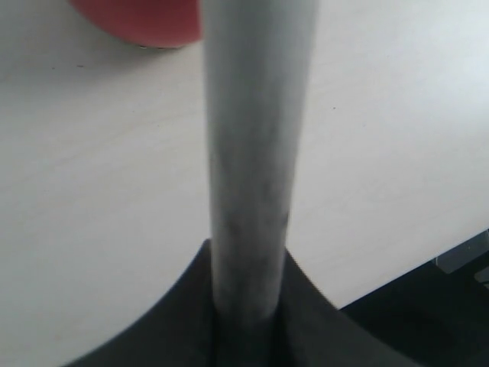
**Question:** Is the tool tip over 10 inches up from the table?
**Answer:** No.

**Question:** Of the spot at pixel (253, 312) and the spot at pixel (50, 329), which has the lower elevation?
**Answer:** The spot at pixel (50, 329).

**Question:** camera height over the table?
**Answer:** 11.2 inches.

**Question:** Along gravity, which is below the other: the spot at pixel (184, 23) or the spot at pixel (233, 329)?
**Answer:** The spot at pixel (184, 23).

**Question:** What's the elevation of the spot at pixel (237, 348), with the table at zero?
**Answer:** 7.9 inches.

